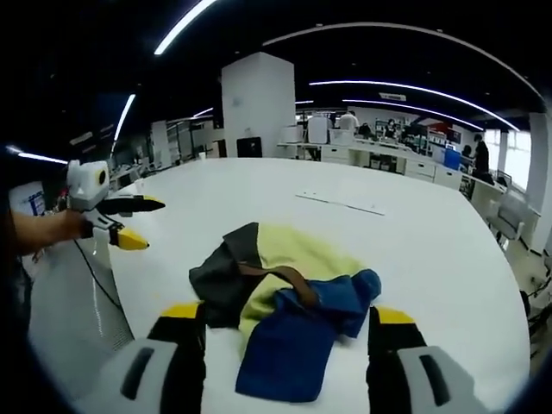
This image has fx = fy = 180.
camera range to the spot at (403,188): 0.7 metres
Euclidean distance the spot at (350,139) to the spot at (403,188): 1.9 metres
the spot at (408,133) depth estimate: 4.2 metres
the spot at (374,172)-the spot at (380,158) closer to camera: the spot at (374,172)
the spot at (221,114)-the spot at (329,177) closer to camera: the spot at (329,177)
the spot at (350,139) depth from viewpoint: 2.2 metres
